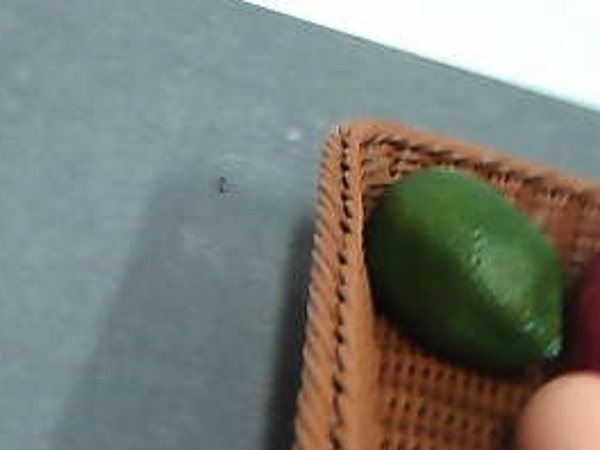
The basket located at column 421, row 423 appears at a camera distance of 0.338 meters.
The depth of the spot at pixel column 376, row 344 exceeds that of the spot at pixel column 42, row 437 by 0.074 meters.
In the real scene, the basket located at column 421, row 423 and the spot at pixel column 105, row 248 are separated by 0.142 meters, point to point.
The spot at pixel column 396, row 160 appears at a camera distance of 0.412 meters.
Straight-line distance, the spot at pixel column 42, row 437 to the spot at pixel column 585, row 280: 0.196 meters.
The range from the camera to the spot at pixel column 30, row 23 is 0.576 meters.
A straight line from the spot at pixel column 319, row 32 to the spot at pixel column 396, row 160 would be 0.330 meters long.
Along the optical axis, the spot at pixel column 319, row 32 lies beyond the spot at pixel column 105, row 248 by 0.325 meters.
